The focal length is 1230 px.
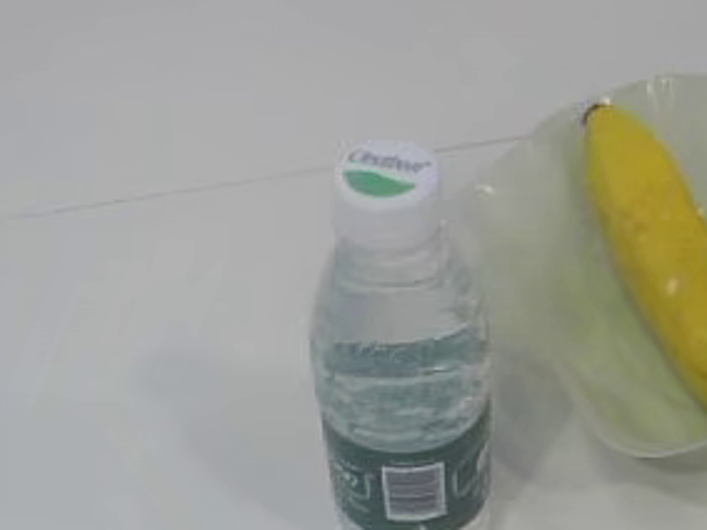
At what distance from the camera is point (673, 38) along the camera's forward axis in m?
0.662

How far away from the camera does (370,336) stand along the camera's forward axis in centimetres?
37.1

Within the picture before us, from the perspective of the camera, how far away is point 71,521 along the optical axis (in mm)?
482

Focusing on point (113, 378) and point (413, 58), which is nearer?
point (113, 378)

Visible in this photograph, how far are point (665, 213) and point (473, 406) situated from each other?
0.161 metres

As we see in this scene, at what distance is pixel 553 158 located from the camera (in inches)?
21.37

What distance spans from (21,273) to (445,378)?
10.96 inches

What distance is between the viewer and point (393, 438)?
15.43 inches

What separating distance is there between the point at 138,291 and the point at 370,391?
21.7cm

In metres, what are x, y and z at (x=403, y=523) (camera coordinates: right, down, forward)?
(0.017, 0.090, 0.424)

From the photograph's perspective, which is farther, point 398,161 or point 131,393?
point 131,393

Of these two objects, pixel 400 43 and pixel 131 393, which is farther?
pixel 400 43

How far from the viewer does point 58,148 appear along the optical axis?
0.649 meters

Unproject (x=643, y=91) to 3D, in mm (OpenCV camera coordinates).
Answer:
(126, -75, 556)

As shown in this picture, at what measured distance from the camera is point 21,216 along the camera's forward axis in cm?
61.4

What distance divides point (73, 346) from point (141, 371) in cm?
3.8

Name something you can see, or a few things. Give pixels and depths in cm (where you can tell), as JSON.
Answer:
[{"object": "yellow banana", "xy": [700, 281], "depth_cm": 49.9}, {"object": "water bottle", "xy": [405, 396]}]

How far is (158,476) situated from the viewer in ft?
1.621
